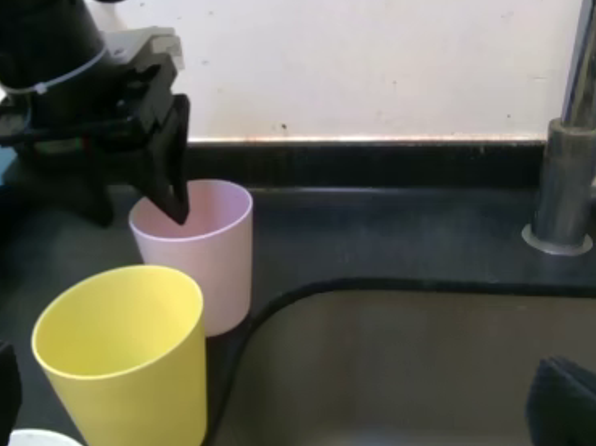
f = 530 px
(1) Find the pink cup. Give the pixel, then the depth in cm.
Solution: (x=202, y=260), 30.0 cm
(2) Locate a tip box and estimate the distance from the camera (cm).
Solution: This image doesn't seem to have a tip box in it.
